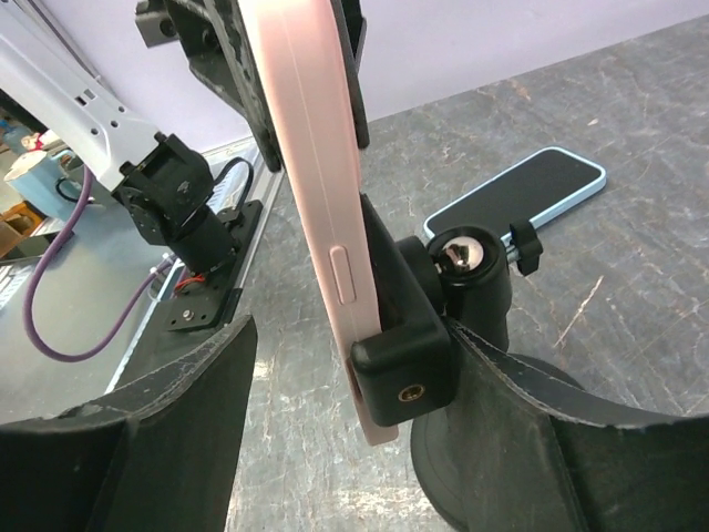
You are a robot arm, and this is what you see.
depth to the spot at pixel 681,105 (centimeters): 39.8
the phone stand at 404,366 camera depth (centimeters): 10.4
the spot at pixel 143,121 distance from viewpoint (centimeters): 40.6
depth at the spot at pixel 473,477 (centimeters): 10.7
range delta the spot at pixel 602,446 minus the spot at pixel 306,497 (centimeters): -23.6
